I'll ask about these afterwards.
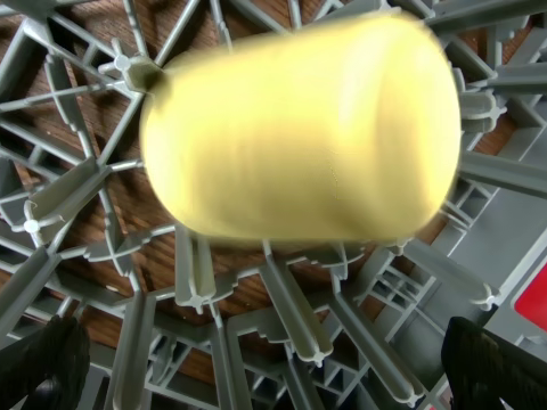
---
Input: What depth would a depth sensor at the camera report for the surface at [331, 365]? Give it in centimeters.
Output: About 24 cm from the camera.
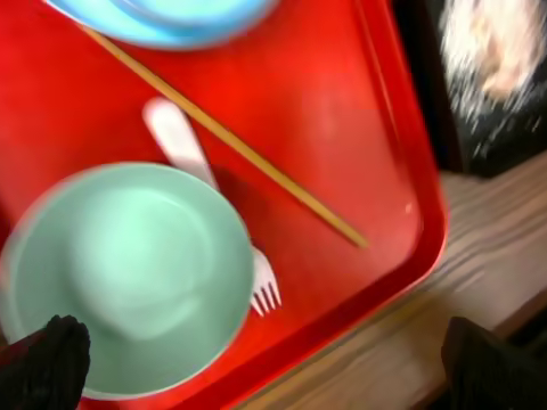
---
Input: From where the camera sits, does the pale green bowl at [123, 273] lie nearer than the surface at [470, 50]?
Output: yes
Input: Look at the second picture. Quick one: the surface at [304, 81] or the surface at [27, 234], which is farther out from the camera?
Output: The surface at [304, 81] is more distant.
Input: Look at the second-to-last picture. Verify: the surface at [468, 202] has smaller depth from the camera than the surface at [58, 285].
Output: no
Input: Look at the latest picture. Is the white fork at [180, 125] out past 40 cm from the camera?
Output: no
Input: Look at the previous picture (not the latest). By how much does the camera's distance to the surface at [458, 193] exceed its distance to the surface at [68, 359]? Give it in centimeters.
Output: 14 cm behind.
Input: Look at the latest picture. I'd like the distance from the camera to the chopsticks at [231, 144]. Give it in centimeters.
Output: Somewhere near 24 cm.
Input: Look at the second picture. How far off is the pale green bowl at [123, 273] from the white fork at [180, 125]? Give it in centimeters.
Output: My estimate is 10 cm.
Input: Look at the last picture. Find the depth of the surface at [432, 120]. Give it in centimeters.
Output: 29 cm or so.
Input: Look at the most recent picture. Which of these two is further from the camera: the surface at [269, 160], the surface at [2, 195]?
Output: The surface at [269, 160] sits farther back.
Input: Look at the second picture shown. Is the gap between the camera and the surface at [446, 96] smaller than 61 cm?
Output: yes
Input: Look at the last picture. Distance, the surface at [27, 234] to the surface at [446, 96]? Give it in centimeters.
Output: That's roughly 28 cm.
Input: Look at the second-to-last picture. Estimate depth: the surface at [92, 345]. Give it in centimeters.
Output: 21 cm.
